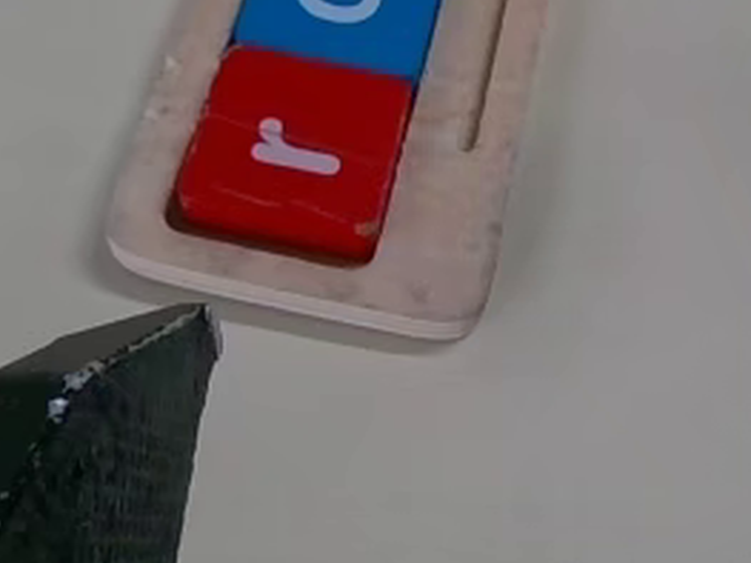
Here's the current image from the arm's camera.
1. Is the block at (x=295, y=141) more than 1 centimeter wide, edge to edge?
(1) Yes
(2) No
1
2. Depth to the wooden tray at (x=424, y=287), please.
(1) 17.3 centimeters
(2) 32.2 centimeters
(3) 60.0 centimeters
1
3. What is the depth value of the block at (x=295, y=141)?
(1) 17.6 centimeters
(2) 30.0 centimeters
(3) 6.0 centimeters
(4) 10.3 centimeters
1
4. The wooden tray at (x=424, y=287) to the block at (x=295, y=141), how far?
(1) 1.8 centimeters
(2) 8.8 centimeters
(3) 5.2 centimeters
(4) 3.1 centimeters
4
